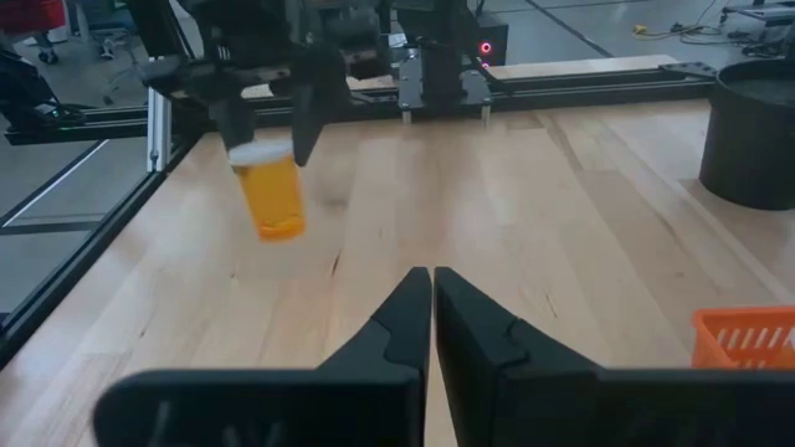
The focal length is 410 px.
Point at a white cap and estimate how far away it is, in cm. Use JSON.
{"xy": [257, 153], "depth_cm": 28.1}
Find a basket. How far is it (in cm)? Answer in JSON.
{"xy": [743, 334], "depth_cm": 21.4}
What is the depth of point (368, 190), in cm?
42.2
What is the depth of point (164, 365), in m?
0.27
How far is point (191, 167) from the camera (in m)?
0.49
